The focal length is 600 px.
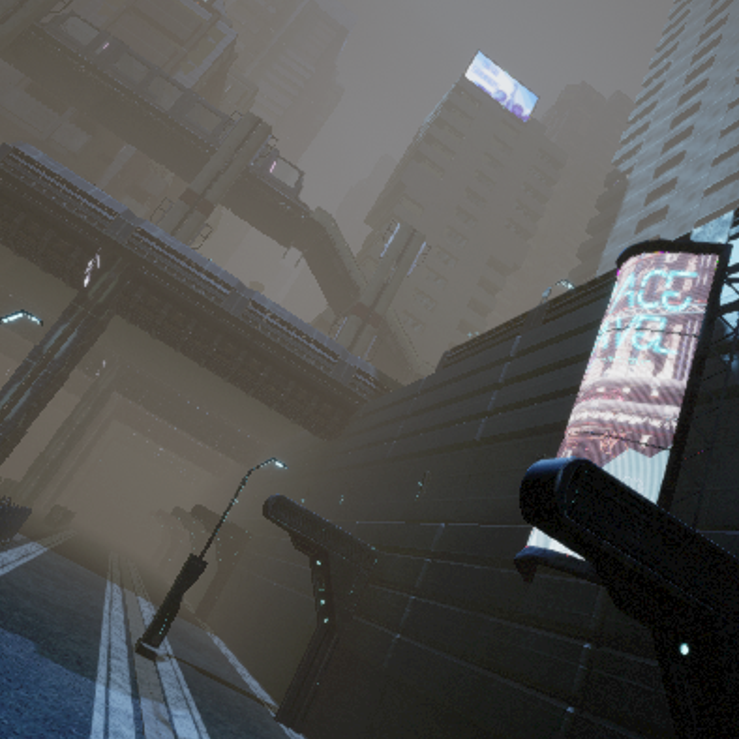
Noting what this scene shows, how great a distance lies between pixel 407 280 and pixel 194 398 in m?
26.9

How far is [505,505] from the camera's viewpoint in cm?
1388

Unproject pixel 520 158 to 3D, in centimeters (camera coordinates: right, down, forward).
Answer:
(1826, -2577, 7207)

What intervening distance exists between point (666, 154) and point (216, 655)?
158ft

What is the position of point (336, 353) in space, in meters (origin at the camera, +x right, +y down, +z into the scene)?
(-1.63, -0.83, 29.03)

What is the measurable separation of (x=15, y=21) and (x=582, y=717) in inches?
1869

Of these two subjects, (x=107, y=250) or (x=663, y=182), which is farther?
(x=663, y=182)

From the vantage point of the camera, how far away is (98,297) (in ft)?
93.9

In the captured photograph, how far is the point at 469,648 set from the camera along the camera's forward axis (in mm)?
11858

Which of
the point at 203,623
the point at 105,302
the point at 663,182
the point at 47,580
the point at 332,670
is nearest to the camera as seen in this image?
the point at 332,670

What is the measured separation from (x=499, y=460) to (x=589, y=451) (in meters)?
3.20

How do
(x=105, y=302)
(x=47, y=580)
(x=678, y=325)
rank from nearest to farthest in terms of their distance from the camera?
(x=678, y=325) < (x=47, y=580) < (x=105, y=302)

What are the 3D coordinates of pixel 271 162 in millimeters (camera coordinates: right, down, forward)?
(-7531, -15812, 44627)

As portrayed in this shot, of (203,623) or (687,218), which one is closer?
(203,623)

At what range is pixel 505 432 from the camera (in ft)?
50.1

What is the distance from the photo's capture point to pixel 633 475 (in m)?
10.9

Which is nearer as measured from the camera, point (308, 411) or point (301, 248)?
point (308, 411)

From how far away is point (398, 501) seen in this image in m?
19.3

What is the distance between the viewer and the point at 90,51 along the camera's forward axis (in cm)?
4102

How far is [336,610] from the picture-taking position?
664 inches

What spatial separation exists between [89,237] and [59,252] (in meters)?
1.43

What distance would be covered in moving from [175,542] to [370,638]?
49.5 m

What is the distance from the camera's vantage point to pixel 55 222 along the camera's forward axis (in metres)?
25.5
